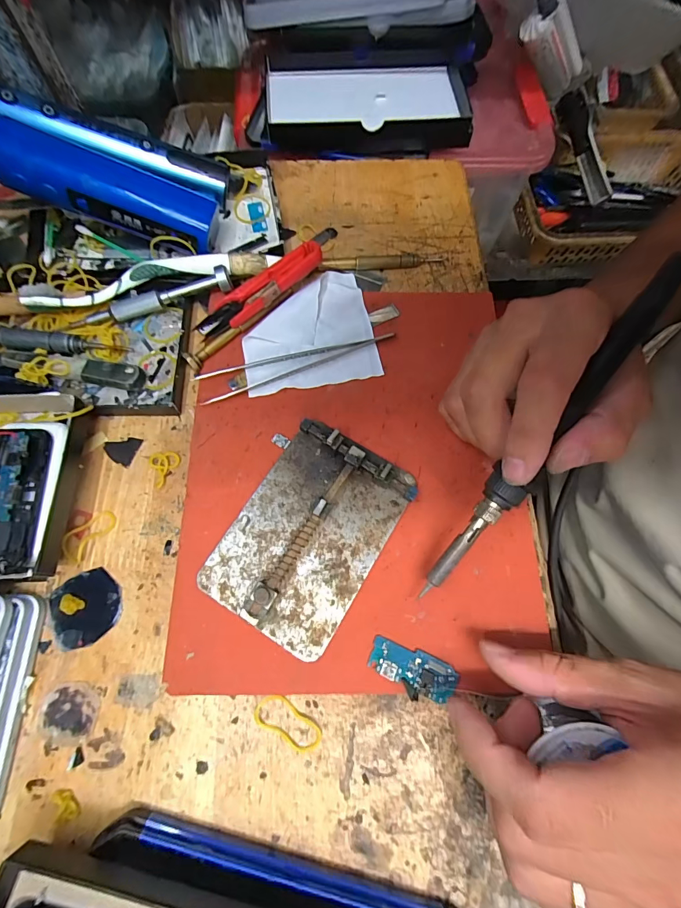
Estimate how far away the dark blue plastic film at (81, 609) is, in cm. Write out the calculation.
Opposite edges: (85, 571), (85, 647)
Actual span: about 4.1 cm
Span in the image = 647 - 571 = 76 px
Focal length: about 390 px
Depth = focal length * actual span / span in the image = 390 * 4.1 / 76 = 21.0 cm
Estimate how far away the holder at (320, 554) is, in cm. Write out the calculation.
Opposite edges: (365, 447), (253, 627)
Actual span: about 11.9 cm
Span in the image = sqrt((365 - 253)^2 + (627 - 447)^2) = 212 px
Depth = focal length * actual span / span in the image = 390 * 11.9 / 212 = 21.9 cm
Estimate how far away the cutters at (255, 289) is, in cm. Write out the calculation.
Opposite edges: (197, 331), (321, 248)
Actual span: about 10.2 cm
Span in the image = sqrt((321 - 197)^2 + (331 - 248)^2) = 149 px
Depth = focal length * actual span / span in the image = 390 * 10.2 / 149 = 26.7 cm
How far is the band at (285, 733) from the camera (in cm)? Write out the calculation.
Opposite edges: (258, 702), (319, 744)
Actual span: about 3.8 cm
Span in the image = sqrt((319 - 258)^2 + (744 - 702)^2) = 74 px
Depth = focal length * actual span / span in the image = 390 * 3.8 / 74 = 20.0 cm
